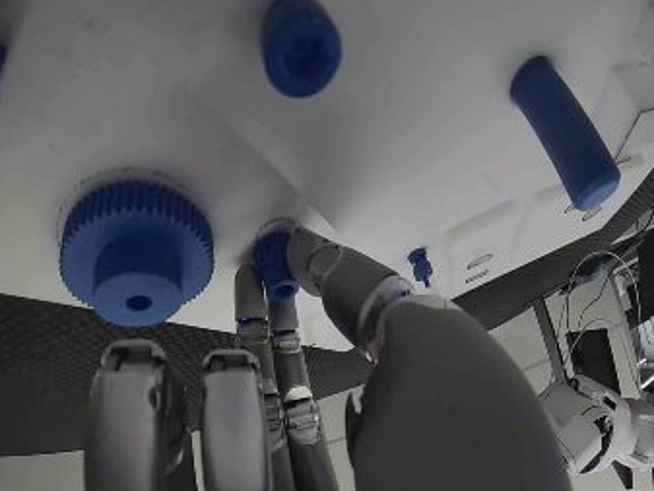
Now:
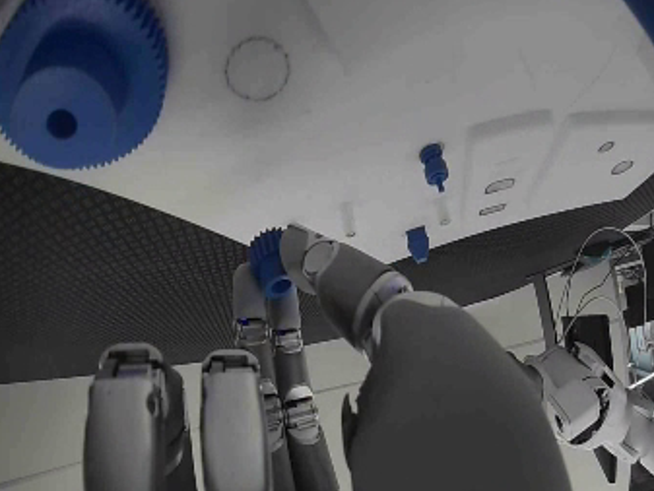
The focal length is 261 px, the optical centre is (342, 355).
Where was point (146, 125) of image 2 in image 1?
[199, 287]
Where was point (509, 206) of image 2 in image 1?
[491, 270]
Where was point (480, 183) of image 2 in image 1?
[462, 265]
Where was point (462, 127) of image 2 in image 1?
[441, 232]
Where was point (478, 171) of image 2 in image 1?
[458, 260]
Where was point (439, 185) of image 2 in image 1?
[425, 281]
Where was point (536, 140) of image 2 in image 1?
[506, 224]
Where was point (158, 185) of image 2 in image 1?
[198, 315]
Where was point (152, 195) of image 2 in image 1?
[193, 321]
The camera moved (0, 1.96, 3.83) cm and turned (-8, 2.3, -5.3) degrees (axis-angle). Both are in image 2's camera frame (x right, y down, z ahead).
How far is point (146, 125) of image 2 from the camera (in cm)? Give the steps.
Match in image 1: (199, 287)
Lens distortion: too large to triangulate
Estimated depth ≈ 5.9 cm
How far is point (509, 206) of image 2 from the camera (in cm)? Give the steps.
Match in image 1: (491, 270)
Lens distortion: too large to triangulate
Estimated depth ≈ 20.1 cm
